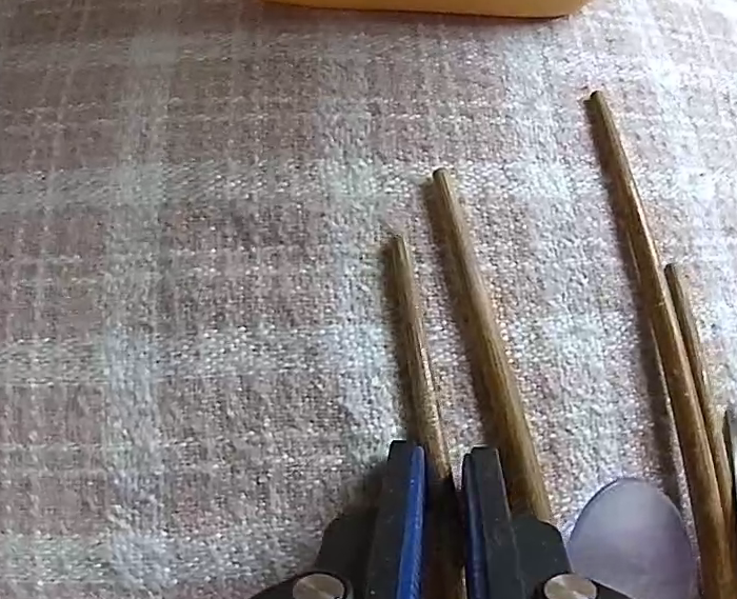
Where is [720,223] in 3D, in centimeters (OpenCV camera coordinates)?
(9.6, -2.1, 15.9)

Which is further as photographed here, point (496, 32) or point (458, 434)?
point (496, 32)

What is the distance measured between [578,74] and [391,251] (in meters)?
0.080

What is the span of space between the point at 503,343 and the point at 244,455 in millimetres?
59

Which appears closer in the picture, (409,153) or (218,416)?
(218,416)

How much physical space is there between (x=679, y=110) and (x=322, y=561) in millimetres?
159

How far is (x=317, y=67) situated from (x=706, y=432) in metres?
0.129

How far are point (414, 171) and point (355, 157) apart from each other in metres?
0.014

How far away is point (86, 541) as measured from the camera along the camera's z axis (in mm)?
111

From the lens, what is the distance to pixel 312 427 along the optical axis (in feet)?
0.412

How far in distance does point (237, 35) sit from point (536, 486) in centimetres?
12.8

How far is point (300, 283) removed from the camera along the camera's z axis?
0.442 ft

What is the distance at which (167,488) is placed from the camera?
0.117 meters

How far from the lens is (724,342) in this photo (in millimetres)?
147

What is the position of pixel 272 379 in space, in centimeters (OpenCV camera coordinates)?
(-1.9, 1.6, 12.8)

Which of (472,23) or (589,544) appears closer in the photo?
(589,544)

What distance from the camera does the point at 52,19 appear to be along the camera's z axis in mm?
147

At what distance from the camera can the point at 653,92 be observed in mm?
171

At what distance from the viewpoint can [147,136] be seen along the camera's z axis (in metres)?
0.141

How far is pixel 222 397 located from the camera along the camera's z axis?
125mm

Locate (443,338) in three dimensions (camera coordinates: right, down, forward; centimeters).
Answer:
(1.6, 0.8, 13.6)
